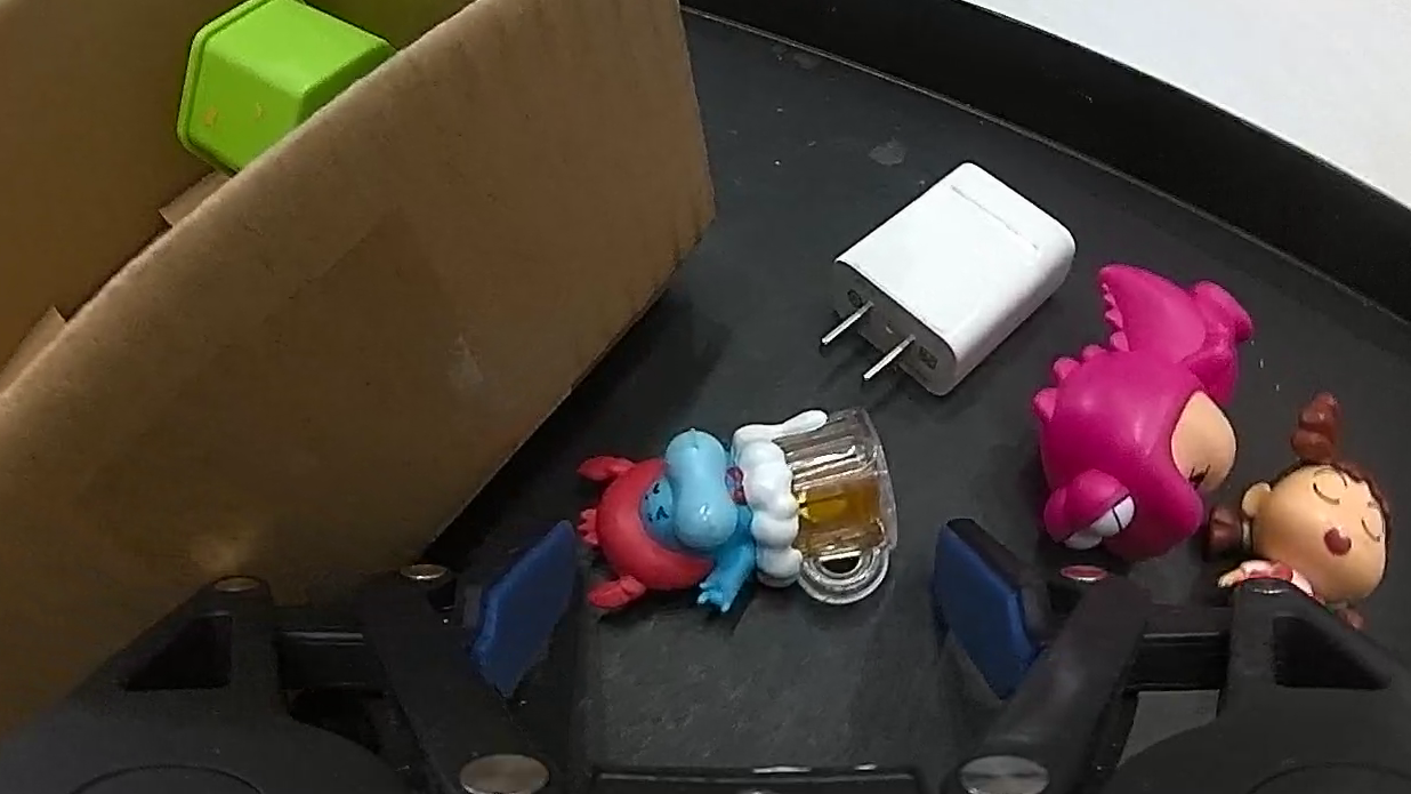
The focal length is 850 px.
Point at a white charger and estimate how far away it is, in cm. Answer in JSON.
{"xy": [953, 277], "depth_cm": 19.1}
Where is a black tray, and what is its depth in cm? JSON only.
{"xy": [1130, 168], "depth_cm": 23.6}
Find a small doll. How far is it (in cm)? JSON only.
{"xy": [1309, 521], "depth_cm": 14.3}
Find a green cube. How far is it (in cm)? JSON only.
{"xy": [271, 87], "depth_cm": 18.0}
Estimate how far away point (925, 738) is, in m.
0.148
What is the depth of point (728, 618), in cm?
16.4
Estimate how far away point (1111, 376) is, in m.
0.164
